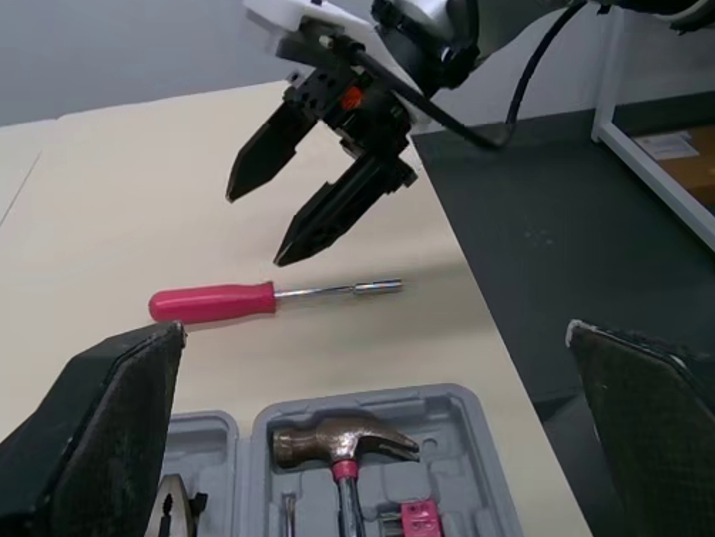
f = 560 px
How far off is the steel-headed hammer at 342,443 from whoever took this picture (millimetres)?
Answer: around 275 millimetres
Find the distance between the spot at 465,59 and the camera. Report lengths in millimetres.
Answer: around 307 millimetres
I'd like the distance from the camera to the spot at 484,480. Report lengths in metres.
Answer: around 0.257 metres
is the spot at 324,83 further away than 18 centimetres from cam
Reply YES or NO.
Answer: YES
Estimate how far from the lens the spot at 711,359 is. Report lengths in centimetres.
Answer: around 7.5 centimetres
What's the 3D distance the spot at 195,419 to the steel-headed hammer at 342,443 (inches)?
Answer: around 3.2 inches
